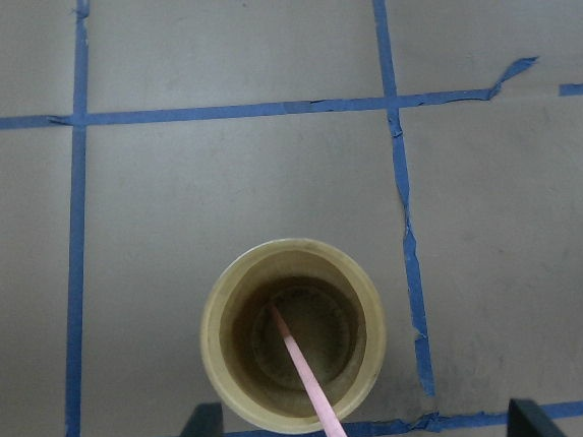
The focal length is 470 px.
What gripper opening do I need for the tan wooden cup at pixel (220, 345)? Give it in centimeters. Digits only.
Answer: 8.1
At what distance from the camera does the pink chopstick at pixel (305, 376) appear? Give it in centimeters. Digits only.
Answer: 22.3
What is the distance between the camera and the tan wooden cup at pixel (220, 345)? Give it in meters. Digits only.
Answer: 0.213
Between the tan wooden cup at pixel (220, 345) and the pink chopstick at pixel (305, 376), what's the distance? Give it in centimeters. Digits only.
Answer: 4.3
